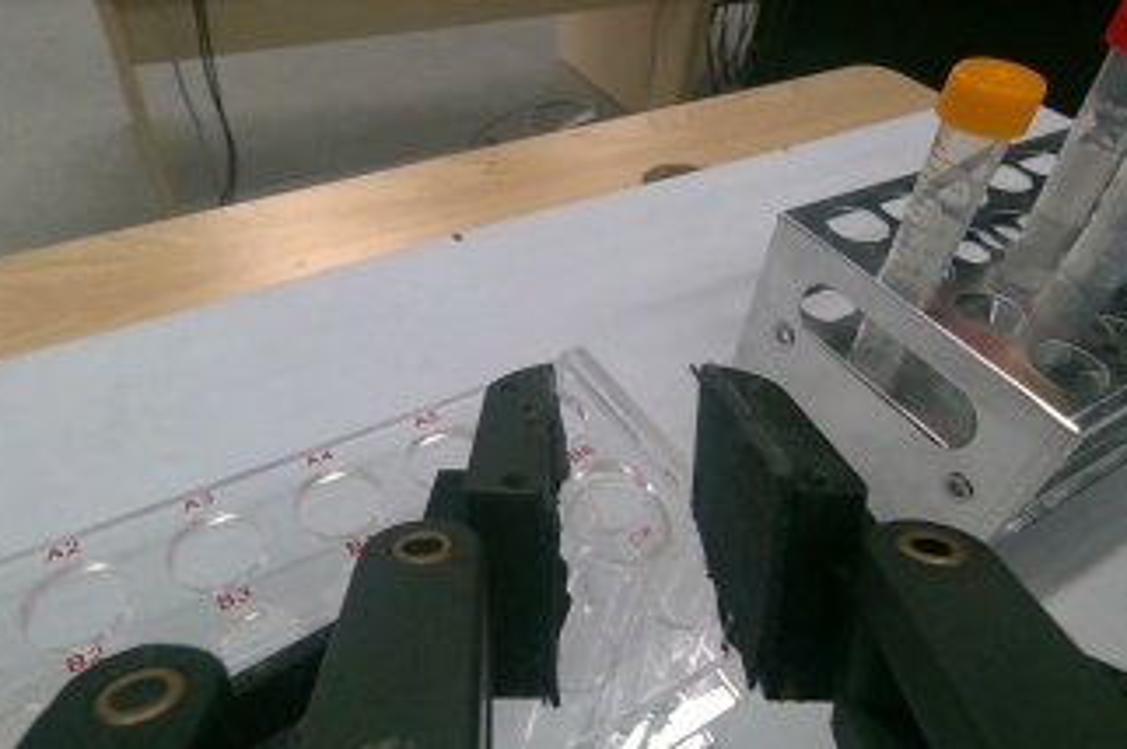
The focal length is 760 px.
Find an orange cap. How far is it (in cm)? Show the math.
Location: (988, 99)
Endpoints: (947, 83), (1033, 112)
Apparent span = √((1033 − 947)² + (112 − 83)²) = 91 px
Real span ≈ 2.0 cm
Depth = focal length × real span ÷ apparent span = 760 × 2.0 ÷ 91 = 16.7 cm
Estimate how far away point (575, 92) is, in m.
2.102
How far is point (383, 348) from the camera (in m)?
0.285
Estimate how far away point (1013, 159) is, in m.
0.264
